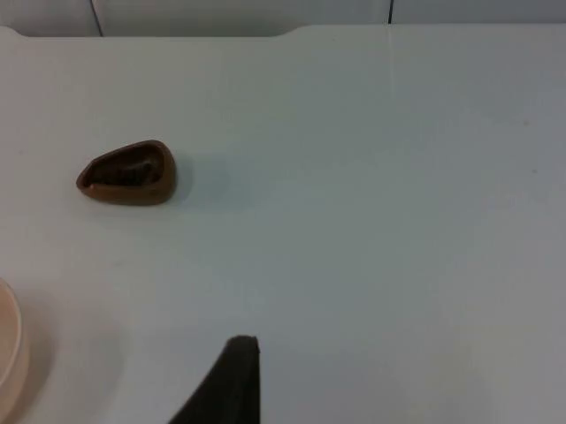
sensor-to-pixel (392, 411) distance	38.6cm
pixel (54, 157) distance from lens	57.9cm
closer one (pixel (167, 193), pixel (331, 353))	pixel (331, 353)
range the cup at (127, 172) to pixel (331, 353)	28.1cm
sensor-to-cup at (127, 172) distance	54.9cm
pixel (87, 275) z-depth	47.7cm
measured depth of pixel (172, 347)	42.7cm
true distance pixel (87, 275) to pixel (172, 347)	11.1cm
